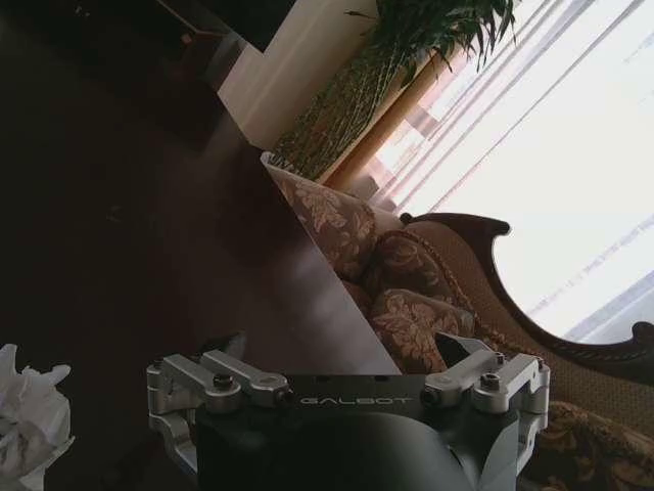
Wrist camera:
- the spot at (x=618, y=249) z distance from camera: 1.75 m
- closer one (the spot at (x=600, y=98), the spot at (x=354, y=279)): the spot at (x=354, y=279)
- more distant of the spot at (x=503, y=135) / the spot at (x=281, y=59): the spot at (x=281, y=59)
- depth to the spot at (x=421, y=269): 1.42 m
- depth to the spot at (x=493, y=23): 1.74 m
